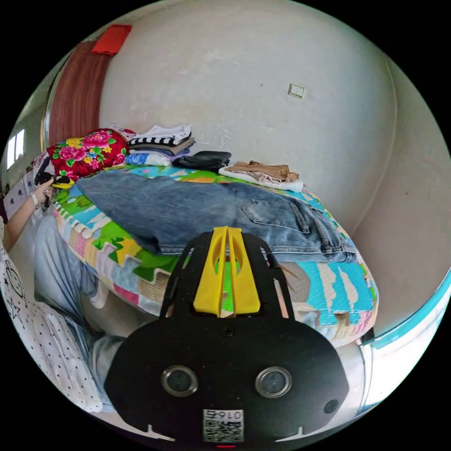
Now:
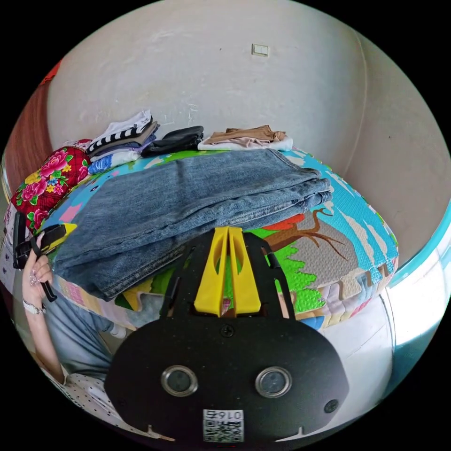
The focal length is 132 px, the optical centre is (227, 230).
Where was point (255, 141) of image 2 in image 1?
[267, 177]
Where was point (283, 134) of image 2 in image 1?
[296, 176]
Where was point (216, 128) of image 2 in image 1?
[241, 157]
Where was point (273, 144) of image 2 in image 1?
[283, 184]
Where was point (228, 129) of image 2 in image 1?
[251, 162]
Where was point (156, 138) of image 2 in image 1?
[189, 153]
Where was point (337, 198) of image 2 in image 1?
hidden
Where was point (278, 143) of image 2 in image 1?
[288, 184]
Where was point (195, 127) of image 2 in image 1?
[224, 152]
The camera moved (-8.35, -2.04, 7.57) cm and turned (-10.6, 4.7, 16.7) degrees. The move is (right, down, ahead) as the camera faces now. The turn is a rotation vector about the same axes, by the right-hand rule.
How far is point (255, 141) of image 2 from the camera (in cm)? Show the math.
Match in image 1: (267, 177)
Lens distortion: too large to triangulate
Depth by eye ~ 62.7 cm
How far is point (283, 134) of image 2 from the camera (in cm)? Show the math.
Match in image 1: (296, 176)
Lens distortion: too large to triangulate
Depth by eye ~ 61.5 cm
